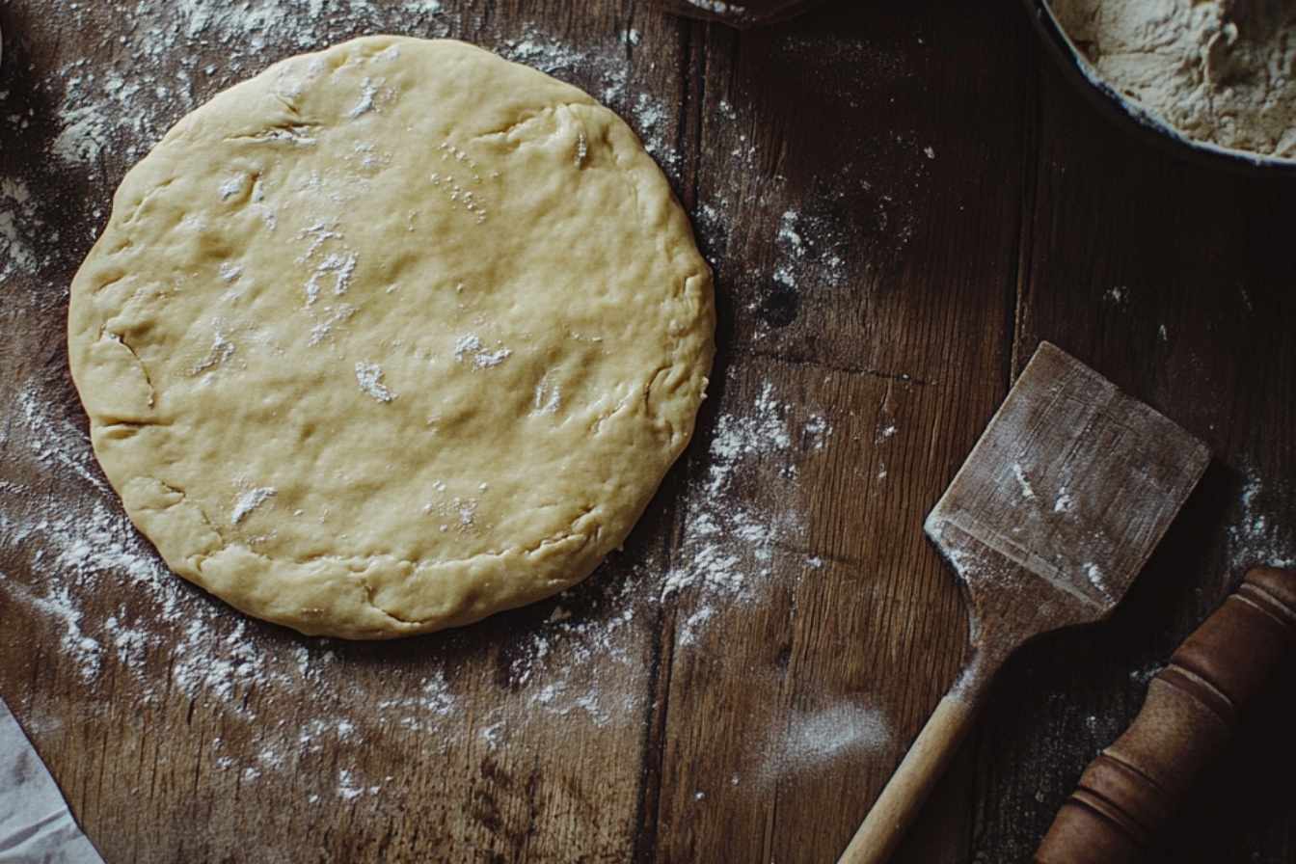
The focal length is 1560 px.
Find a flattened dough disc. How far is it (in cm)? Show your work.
Pixel: (391, 337)
Edge pixels: (90, 415), (701, 259)
Span in the image = √((701 - 90)² + (415 - 259)²) = 631 px
Physical span ≈ 24.5 cm
Distance = focal length · physical span / span in the image = 1560 · 24.5 / 631 = 60.6 cm
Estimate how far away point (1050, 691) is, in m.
0.620
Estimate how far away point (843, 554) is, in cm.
62.6
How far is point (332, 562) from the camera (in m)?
0.599
